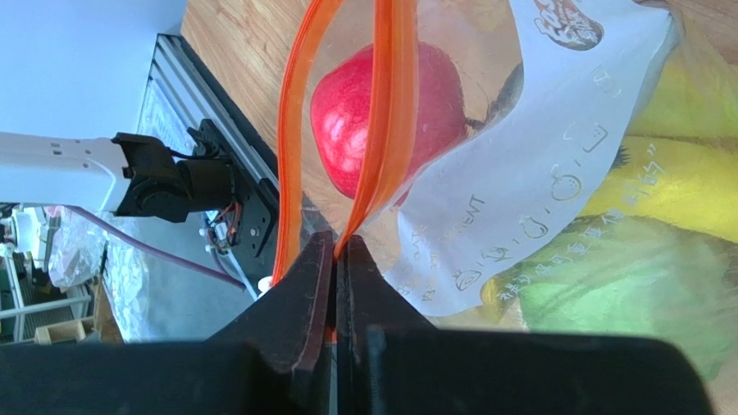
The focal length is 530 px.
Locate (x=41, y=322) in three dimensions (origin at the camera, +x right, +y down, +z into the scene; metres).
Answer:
(-2.543, 0.897, 3.960)

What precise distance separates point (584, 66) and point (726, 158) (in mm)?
95

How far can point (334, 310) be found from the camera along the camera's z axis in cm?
9.9

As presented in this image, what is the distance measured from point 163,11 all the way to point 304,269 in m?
0.77

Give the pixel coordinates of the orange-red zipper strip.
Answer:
(384, 111)

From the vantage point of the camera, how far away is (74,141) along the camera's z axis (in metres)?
0.49

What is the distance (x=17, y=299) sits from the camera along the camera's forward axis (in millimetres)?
3942

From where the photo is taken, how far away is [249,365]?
0.04 metres

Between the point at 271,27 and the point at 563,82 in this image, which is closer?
the point at 563,82

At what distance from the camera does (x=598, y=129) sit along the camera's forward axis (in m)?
0.18

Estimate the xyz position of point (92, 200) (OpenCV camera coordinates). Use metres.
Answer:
(-0.275, -0.007, 0.507)

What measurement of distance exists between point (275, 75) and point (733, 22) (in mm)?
415

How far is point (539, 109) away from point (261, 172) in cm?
47.1

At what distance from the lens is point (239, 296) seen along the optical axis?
659mm

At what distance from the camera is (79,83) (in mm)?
766

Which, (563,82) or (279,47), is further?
(279,47)

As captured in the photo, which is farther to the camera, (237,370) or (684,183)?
(684,183)

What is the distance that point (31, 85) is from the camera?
28.47 inches
